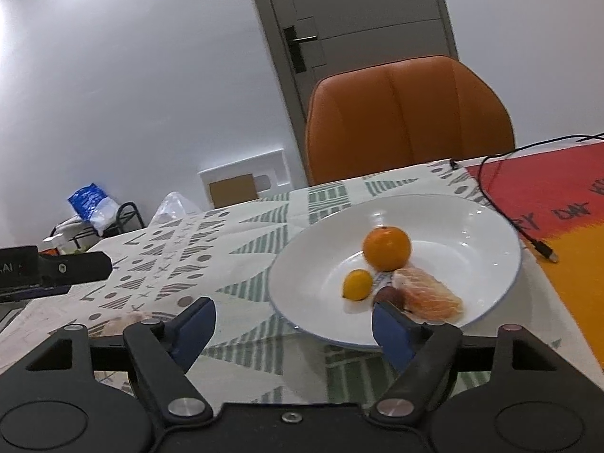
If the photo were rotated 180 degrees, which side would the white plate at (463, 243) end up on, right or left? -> left
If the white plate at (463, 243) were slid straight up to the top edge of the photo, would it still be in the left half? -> no
